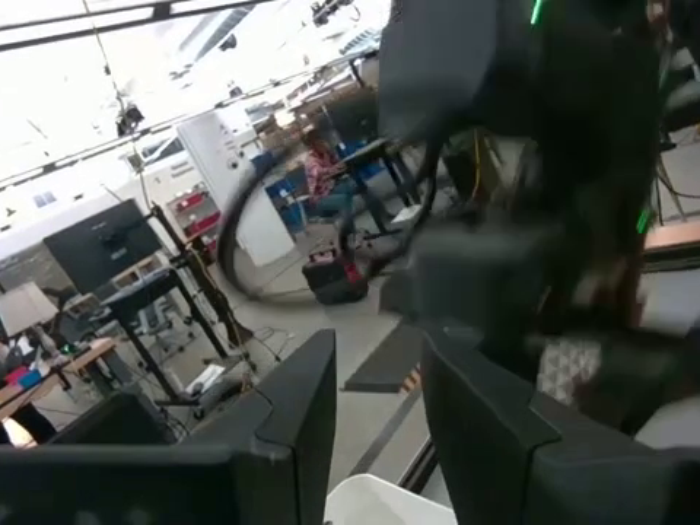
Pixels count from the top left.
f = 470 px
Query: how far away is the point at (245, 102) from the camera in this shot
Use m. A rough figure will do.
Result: Roughly 5.2 m.
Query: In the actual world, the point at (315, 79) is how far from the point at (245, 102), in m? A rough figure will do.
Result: Roughly 0.8 m.
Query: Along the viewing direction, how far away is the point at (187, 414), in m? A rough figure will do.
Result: Roughly 3.2 m.
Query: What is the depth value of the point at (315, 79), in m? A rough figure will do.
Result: Roughly 5.2 m.
